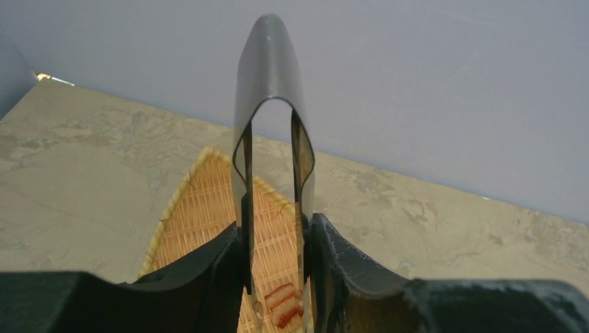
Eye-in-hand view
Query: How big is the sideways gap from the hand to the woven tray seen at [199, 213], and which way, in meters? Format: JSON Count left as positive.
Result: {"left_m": 0.109}
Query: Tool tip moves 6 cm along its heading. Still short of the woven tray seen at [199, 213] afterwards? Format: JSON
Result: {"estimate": true}
